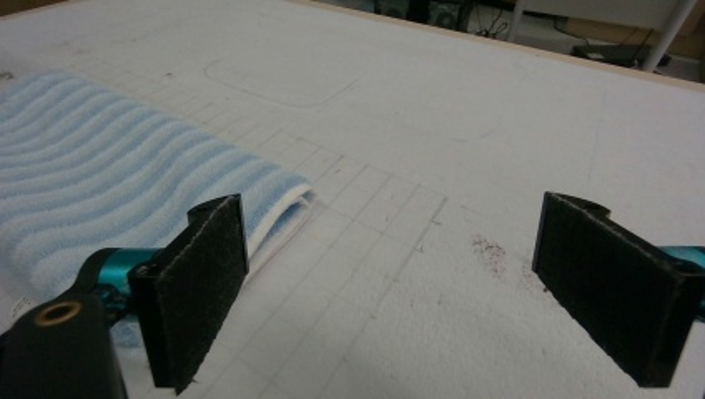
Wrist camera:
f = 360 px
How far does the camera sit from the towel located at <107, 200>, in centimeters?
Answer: Its depth is about 22.0 cm.
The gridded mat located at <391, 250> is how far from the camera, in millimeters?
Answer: 198 mm, roughly.
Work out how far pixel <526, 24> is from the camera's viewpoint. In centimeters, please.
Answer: Somewhere near 218.7 cm.
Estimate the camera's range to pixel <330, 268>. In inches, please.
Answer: It's about 7.5 in away.
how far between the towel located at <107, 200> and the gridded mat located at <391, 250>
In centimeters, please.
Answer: Looks like 17.5 cm.
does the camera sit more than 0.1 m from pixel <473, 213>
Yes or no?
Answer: Yes
